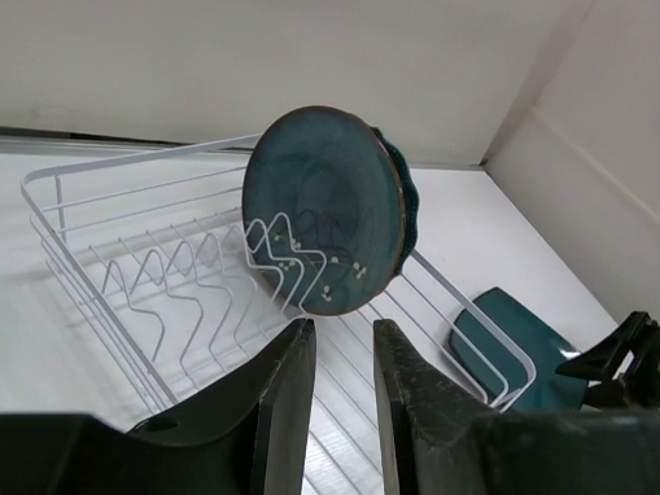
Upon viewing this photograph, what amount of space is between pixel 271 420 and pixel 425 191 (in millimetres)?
826

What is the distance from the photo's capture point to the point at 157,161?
682 millimetres

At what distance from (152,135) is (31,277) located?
28.6 cm

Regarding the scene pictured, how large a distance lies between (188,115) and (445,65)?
422 mm

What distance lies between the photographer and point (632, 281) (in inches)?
32.72

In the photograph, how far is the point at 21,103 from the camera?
24.02 inches

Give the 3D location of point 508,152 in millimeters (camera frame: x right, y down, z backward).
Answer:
(373, -198, -1045)

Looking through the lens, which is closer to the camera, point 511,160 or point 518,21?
point 518,21

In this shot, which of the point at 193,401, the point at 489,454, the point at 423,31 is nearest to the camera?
the point at 489,454

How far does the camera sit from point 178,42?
2.078 ft

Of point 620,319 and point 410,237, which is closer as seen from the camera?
point 410,237

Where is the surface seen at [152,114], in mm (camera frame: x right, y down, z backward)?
(-232, -174, -688)

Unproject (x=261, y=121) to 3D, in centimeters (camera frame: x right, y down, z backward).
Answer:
(-10.1, -18.7, -76.9)

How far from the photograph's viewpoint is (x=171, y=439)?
6.4cm

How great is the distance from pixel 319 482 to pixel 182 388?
151 mm

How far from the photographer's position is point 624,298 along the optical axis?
0.841m

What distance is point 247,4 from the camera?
63.5 cm

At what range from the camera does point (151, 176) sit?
25.81 inches

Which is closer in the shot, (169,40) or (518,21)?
(169,40)

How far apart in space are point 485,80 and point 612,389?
1.917ft

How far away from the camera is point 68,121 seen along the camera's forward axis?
64.8cm

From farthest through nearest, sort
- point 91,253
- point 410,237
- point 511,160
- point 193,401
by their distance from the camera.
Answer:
point 511,160
point 91,253
point 410,237
point 193,401

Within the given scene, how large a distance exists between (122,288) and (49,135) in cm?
26.1
